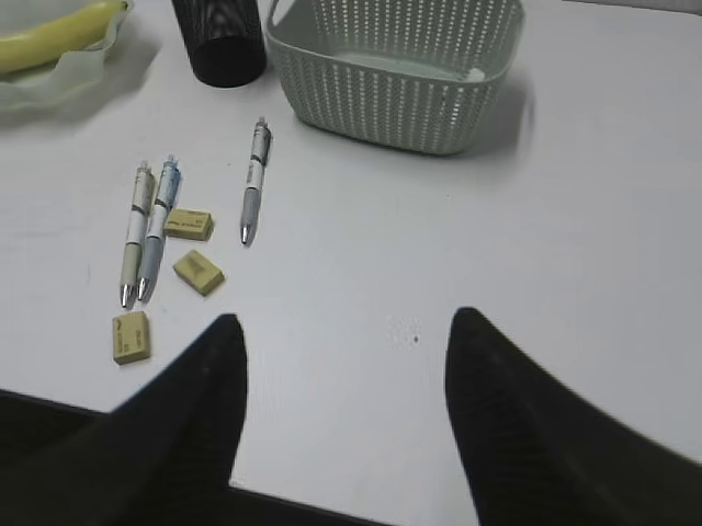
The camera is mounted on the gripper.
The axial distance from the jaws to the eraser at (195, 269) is 0.252m.
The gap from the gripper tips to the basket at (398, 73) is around 0.318m.
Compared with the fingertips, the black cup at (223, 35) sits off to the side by 0.104m left.
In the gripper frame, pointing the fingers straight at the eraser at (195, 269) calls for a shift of 0.106m left and 0.106m down.
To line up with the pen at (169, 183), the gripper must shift left.
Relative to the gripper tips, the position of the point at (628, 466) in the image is lower.
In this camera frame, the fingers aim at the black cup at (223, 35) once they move up.
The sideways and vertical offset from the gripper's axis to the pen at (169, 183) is 0.141m left and 0.067m down.
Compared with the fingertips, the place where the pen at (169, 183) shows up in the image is higher.
